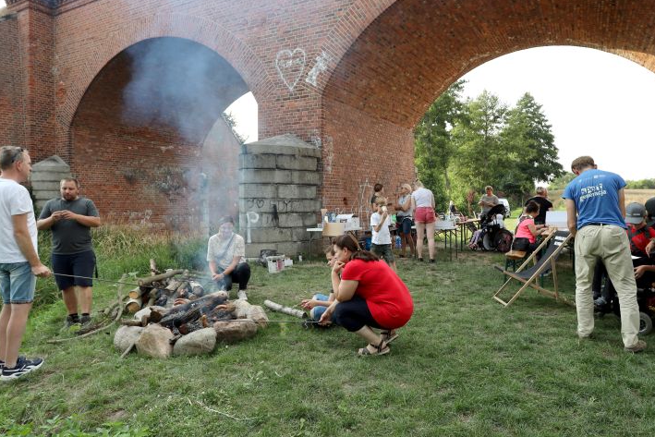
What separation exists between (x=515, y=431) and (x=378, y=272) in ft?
5.67

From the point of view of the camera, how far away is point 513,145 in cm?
3866

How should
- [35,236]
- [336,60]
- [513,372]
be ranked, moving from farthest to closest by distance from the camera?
[336,60] > [35,236] > [513,372]

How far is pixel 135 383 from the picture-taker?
3696 millimetres

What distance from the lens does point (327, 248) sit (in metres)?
10.7

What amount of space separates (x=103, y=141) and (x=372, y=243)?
1171cm

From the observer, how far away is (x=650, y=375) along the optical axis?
10.6 feet

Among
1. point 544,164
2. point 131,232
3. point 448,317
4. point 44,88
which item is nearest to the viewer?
point 448,317

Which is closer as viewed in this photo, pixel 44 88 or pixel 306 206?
pixel 306 206

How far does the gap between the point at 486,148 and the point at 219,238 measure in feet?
119

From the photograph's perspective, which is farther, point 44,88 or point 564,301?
point 44,88

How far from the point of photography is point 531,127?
4142 centimetres

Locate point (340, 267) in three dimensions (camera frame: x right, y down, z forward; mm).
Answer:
(148, 500, 4536)

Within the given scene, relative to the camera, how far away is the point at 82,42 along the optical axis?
14.7 meters

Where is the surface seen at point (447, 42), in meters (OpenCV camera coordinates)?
(3.05, -4.42, 10.78)

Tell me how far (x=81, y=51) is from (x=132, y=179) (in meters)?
4.42

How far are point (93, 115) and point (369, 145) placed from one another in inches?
378

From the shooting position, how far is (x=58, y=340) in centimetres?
496

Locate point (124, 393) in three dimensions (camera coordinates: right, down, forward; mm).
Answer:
(-1538, 1333, 3547)

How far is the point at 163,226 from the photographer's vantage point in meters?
17.3

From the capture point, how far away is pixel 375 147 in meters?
12.5

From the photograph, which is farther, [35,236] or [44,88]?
[44,88]

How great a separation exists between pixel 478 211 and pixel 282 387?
27.2m
